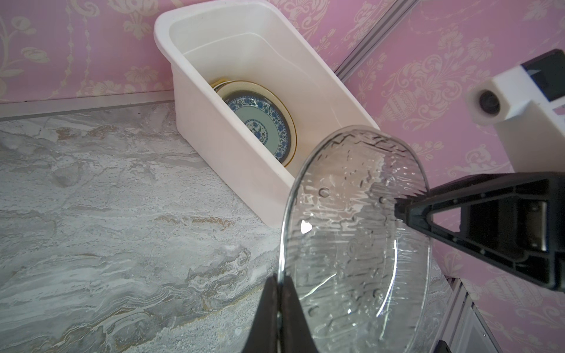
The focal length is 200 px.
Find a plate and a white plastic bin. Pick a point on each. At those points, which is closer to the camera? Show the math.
Plate: pixel (259, 109), depth ≈ 40.6 cm
White plastic bin: pixel (232, 39), depth ≈ 34.7 cm
Compare the depths: 34.7 < 40.6
Answer: white plastic bin
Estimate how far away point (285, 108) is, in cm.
41.9
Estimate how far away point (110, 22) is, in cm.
26.6
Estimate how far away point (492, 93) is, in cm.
15.2
